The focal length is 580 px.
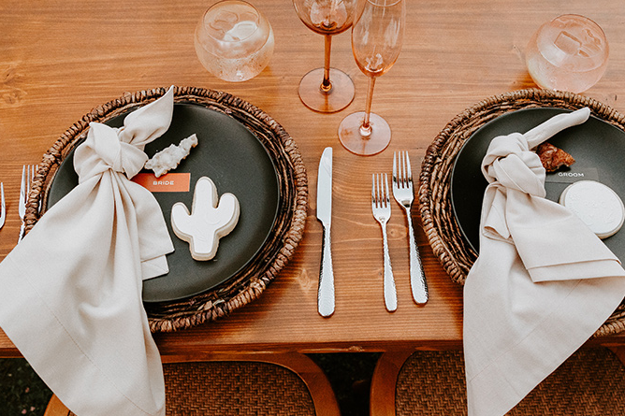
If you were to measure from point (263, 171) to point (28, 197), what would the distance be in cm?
33

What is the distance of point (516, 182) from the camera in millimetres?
745

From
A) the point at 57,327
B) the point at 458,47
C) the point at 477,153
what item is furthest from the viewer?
the point at 458,47

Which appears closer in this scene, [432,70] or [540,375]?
[540,375]

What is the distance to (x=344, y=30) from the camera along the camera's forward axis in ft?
2.80

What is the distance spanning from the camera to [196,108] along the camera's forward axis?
2.91 ft

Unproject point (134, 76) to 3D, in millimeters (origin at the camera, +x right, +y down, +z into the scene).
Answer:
(-300, -222, 984)

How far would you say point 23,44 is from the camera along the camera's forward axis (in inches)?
40.1

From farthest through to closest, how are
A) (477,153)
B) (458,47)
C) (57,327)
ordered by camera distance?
(458,47) → (477,153) → (57,327)

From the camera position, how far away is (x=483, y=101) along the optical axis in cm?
89

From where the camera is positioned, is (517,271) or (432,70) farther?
(432,70)

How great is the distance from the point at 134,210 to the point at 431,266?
1.35 ft

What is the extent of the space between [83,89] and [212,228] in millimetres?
389

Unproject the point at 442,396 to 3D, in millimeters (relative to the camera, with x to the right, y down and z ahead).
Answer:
(229, 333, 1026)

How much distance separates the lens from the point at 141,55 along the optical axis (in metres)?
1.00

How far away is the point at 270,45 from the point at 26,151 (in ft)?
1.38

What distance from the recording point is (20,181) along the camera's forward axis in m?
0.89

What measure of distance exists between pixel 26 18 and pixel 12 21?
24mm

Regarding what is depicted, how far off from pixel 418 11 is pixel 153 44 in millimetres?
472

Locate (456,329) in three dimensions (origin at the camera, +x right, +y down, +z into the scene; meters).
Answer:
(0.19, 0.16, 0.78)

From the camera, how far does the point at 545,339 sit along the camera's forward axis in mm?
712

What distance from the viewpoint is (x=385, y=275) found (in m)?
0.81
